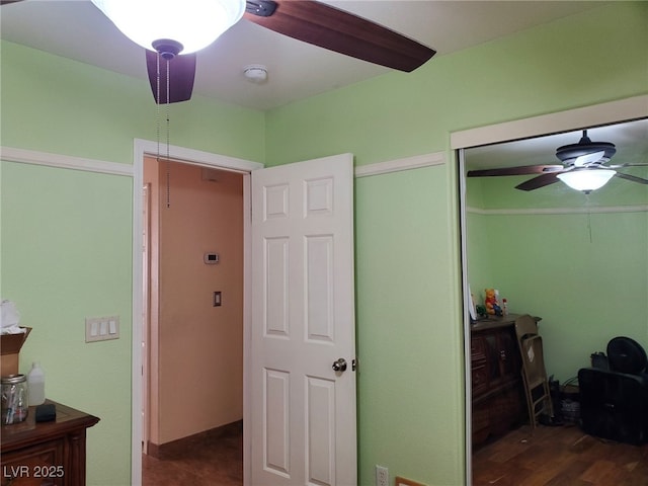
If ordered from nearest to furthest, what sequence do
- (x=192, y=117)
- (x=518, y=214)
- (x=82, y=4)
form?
1. (x=82, y=4)
2. (x=518, y=214)
3. (x=192, y=117)

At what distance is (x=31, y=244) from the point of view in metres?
2.17

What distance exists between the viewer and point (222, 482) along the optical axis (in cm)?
315

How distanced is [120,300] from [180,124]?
0.99 m

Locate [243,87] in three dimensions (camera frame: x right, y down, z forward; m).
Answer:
(-0.44, -0.84, 2.69)

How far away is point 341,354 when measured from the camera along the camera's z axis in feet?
8.40

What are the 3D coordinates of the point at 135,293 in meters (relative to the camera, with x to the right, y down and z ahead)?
(-0.95, 0.25, 2.50)

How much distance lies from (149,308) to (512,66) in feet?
9.23

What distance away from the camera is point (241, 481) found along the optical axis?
3.16 meters

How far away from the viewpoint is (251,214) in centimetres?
304

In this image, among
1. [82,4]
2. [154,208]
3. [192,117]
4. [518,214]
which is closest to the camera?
[82,4]

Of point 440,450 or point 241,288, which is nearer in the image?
point 440,450

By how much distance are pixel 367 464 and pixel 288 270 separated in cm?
110

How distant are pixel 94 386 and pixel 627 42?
2.68 metres

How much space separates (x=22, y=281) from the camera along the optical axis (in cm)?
213

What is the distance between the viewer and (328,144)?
110 inches

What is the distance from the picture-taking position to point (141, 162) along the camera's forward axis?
101 inches

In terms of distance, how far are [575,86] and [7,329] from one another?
2.36 metres

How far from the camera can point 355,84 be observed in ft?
8.73

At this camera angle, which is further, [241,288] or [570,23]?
[241,288]

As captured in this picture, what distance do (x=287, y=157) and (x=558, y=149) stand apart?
155 cm

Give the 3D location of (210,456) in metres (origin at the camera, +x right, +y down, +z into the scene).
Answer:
(-0.81, 1.52, 3.53)
